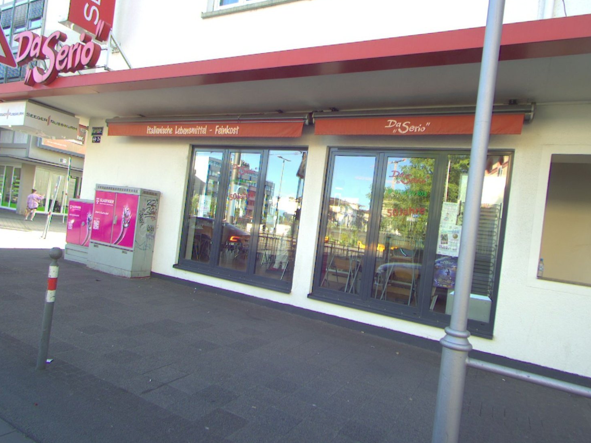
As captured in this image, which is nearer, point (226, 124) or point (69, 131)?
point (226, 124)

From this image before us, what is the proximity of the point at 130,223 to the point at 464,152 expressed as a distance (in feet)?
19.9

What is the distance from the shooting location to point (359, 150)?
6260 millimetres

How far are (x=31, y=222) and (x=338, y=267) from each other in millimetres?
19816

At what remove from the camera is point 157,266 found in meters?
8.10

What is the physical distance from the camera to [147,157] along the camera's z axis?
8.44m

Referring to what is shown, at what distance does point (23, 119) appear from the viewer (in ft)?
27.4

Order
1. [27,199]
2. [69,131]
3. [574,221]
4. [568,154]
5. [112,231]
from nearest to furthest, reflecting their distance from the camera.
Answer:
[568,154] < [574,221] < [112,231] < [69,131] < [27,199]

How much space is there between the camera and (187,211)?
25.8 feet

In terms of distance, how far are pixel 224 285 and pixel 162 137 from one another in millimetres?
3069

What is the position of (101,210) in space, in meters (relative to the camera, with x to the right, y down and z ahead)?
(-4.05, -0.22, 8.25)

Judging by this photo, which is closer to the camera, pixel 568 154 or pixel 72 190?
pixel 568 154

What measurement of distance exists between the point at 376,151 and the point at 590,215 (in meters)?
3.62

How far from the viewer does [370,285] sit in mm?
5978

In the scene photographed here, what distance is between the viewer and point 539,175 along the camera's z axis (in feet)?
16.6

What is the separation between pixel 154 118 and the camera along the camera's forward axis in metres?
7.98

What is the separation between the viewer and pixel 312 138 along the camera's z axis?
6579mm

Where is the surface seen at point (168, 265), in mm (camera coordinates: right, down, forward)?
(-2567, 859, 7958)

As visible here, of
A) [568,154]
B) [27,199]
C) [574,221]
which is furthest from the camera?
[27,199]

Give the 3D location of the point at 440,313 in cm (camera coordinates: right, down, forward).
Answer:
(201, 124, 554)

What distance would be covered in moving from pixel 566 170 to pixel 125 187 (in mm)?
8469

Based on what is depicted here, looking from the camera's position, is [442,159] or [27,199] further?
[27,199]

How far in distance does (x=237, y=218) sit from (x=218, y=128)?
769 cm
